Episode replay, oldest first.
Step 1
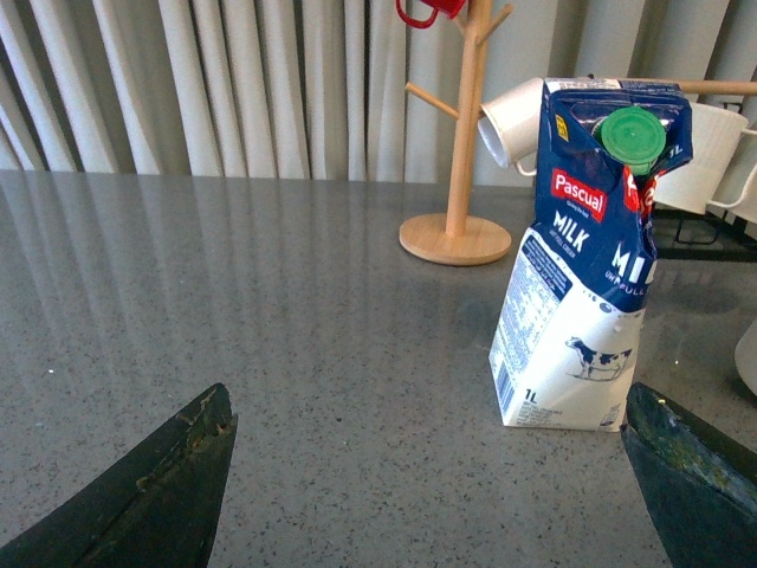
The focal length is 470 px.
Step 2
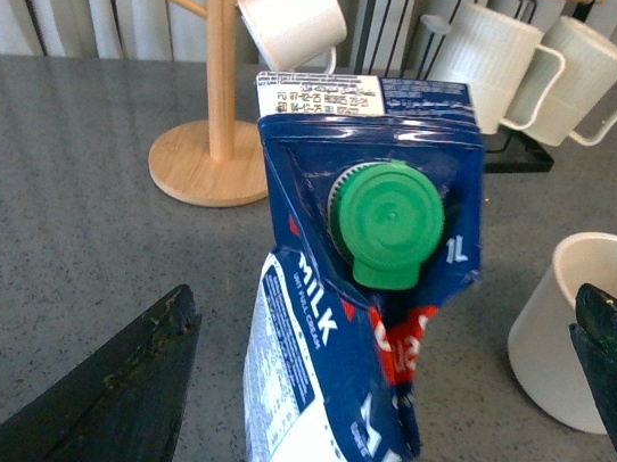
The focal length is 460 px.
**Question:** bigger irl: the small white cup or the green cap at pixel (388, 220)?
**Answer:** The small white cup

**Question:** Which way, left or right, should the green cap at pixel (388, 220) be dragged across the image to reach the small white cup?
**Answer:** Left

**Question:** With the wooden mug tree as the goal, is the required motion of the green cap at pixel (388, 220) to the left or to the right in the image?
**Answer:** Left

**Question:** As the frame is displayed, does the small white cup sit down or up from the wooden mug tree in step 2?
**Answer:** Up

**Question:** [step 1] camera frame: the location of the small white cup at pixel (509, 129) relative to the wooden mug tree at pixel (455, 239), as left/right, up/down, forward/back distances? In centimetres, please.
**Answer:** 3.9 cm right, then 9.8 cm up, then 7.4 cm back

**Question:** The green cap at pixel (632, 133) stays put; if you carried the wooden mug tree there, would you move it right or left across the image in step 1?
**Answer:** Right

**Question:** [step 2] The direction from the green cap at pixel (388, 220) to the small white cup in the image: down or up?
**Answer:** Up

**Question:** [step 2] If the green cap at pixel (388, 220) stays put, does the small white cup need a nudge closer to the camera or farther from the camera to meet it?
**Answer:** Closer

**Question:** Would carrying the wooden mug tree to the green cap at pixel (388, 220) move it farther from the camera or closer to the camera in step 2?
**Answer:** Closer

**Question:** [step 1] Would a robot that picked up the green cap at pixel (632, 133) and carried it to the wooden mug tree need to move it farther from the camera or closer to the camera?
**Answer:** Farther

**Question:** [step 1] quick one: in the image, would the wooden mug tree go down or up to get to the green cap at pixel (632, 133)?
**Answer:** Up

